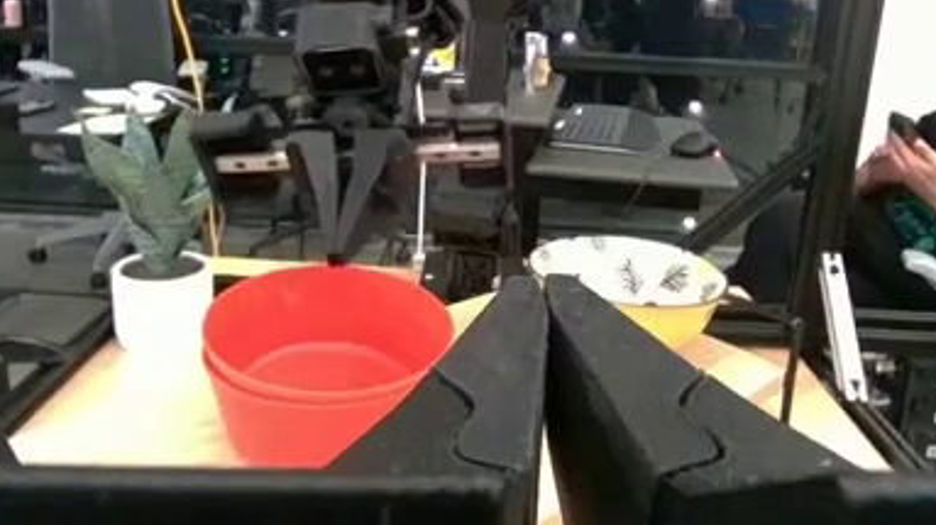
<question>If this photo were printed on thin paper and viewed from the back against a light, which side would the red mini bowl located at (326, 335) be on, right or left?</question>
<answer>right</answer>
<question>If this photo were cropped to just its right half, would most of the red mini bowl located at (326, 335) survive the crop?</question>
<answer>no</answer>
